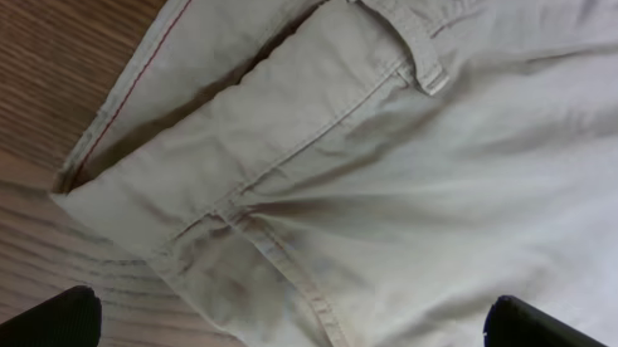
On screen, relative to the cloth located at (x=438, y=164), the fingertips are lower.
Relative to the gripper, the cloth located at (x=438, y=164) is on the right.
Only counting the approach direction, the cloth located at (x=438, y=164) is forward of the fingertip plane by 10 centimetres.
